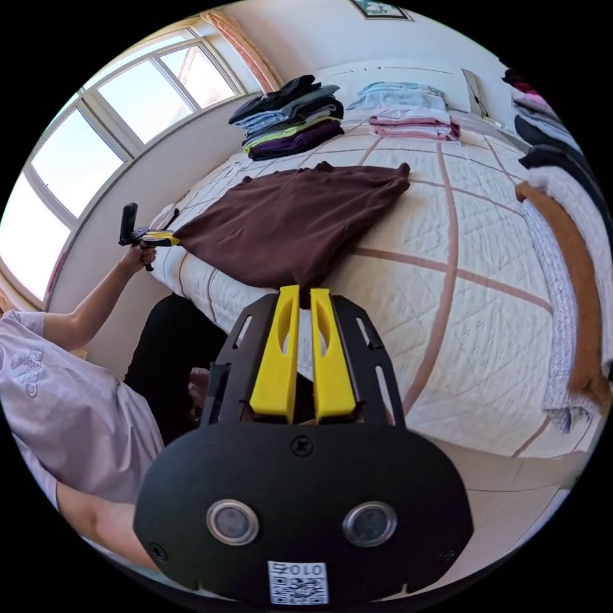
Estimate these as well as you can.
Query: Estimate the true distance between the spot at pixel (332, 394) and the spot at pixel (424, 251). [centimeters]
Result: Estimated: 19.1 cm.
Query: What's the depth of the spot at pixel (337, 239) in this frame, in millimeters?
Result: Around 201 mm.
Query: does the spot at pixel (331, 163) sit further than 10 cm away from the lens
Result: Yes
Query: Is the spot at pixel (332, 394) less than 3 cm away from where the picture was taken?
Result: No
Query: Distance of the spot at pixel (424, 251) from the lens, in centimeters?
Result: I'd estimate 17.0 cm.
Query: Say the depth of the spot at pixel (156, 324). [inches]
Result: That's 13.4 in.
